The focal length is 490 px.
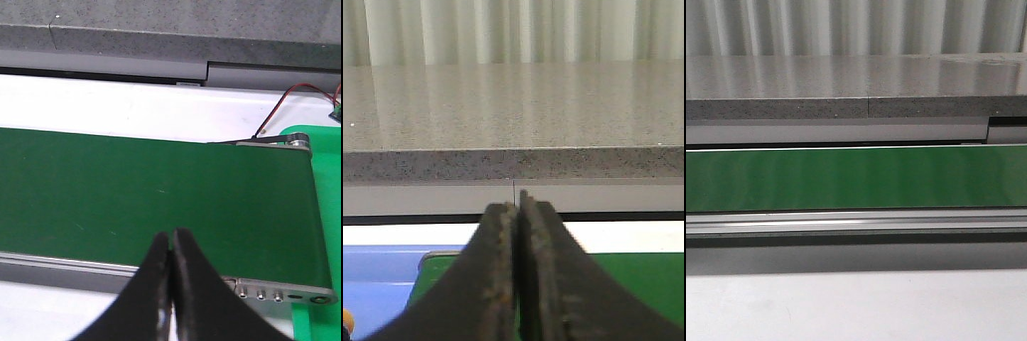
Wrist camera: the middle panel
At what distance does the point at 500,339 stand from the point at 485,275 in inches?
0.73

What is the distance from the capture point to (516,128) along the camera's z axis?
640 mm

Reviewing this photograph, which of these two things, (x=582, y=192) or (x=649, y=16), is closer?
(x=582, y=192)

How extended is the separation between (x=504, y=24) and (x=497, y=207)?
1038 mm

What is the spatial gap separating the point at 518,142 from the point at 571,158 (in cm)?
6.6

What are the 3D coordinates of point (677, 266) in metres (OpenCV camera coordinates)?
(0.125, 0.072, 0.382)

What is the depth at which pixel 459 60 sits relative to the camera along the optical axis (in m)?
1.13

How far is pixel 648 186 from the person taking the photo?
22.76 inches

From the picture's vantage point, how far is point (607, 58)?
109.0cm

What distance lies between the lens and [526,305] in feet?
0.35

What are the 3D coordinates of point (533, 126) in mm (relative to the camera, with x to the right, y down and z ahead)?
(26, -58, 641)

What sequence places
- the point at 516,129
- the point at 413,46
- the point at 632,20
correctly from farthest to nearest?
1. the point at 413,46
2. the point at 632,20
3. the point at 516,129

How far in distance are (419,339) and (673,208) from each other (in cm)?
56.3

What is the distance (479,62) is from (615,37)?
31.2 centimetres

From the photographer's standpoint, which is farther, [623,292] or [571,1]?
[571,1]

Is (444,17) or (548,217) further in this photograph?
(444,17)

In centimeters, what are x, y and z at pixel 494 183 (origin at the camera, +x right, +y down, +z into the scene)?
(-2.3, 1.5, 58.6)

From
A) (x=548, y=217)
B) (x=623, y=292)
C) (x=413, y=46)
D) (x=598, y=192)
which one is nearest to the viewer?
(x=623, y=292)

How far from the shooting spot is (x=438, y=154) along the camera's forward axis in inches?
22.52

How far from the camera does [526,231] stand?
110 mm

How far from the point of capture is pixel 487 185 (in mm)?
588

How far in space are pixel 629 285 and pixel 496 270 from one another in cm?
29.5

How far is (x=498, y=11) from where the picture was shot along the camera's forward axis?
108.0cm
